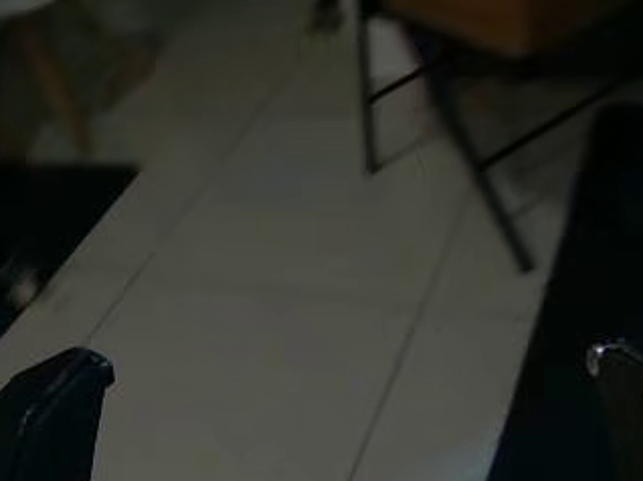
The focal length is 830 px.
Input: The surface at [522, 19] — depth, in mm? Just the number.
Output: 932
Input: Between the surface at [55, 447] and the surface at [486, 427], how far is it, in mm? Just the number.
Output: 1015
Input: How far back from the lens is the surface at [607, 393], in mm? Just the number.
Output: 107
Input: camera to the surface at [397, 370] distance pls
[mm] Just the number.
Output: 1165
